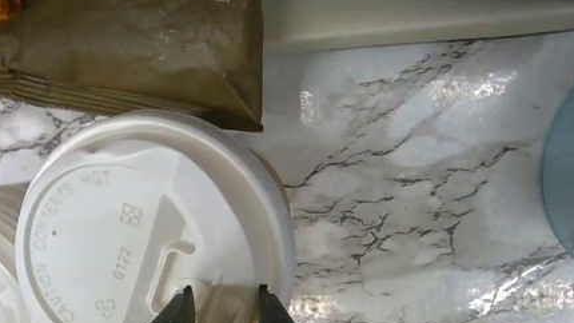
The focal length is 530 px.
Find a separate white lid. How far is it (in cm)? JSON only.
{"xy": [151, 207], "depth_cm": 15.1}
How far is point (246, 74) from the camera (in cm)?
17.8
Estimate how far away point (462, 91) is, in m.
0.212
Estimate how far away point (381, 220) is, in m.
0.232
